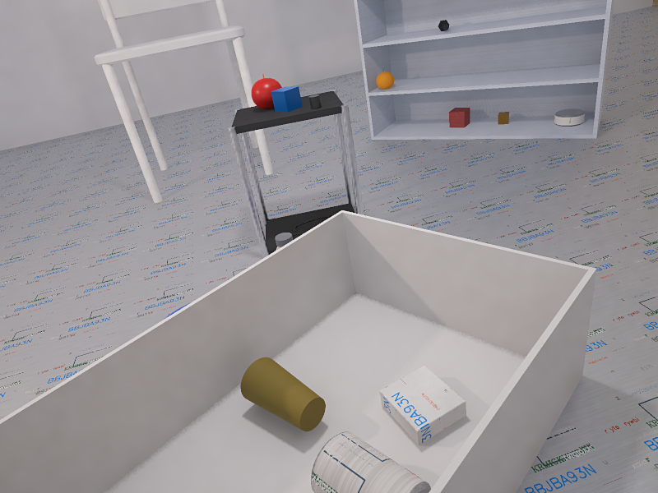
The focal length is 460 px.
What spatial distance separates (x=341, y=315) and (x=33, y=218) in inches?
52.10

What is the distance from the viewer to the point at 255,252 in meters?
1.082

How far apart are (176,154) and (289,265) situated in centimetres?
151.6

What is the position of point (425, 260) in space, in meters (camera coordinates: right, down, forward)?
(0.148, 0.022, 0.704)

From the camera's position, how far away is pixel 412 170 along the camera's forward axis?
1375 millimetres

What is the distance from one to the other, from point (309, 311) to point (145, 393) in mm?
292

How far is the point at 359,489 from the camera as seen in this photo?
45.0 cm

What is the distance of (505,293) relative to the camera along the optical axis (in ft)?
2.064

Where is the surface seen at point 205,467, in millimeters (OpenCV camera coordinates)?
(-157, 281, 583)

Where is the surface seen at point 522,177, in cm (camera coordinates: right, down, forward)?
(50.7, -18.2, 120.0)

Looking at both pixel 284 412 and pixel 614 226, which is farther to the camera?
pixel 614 226

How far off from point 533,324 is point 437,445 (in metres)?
0.209

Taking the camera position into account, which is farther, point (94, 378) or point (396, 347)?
point (396, 347)

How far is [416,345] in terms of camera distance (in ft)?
2.335

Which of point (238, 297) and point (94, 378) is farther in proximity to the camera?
point (238, 297)

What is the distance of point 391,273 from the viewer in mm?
773

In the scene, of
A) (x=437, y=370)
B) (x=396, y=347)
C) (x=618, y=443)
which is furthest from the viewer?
(x=396, y=347)

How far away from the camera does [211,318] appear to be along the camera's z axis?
2.092ft

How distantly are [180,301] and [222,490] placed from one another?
47.0 centimetres

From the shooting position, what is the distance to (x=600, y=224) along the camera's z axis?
933 mm

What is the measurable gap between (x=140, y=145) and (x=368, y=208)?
2.493 feet

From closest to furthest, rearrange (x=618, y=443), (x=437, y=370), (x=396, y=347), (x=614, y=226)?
(x=618, y=443) < (x=437, y=370) < (x=396, y=347) < (x=614, y=226)

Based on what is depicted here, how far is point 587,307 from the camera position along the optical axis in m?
0.543
